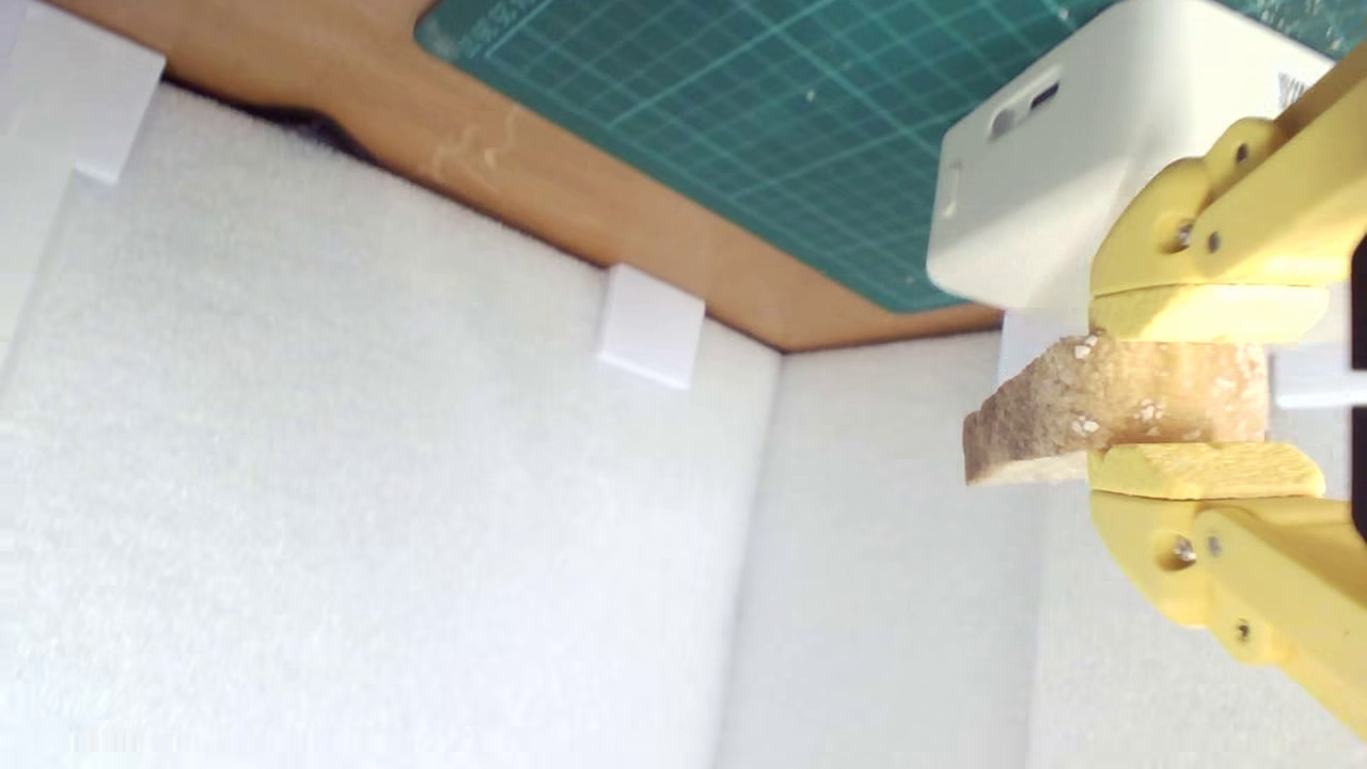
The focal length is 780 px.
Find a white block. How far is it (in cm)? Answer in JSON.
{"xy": [653, 313], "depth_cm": 53.2}
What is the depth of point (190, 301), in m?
0.376
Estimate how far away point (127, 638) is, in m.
0.350
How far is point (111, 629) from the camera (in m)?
0.347
